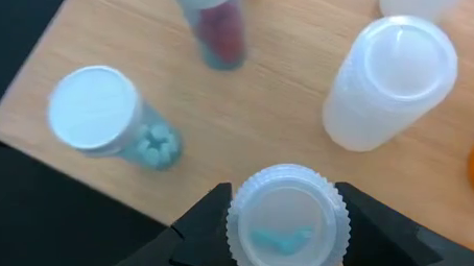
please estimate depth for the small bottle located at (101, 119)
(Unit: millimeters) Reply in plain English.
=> The small bottle located at (101, 119) has a depth from the camera of 99 millimeters.
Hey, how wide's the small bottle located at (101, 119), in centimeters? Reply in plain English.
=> The real-world width of the small bottle located at (101, 119) is close to 2.3 centimeters.
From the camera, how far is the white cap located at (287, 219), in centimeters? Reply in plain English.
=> In this image, the depth of the white cap located at (287, 219) is roughly 8.4 centimeters.
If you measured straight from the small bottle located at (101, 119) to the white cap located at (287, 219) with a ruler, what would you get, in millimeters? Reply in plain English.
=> The distance separating the small bottle located at (101, 119) and the white cap located at (287, 219) is roughly 61 millimeters.
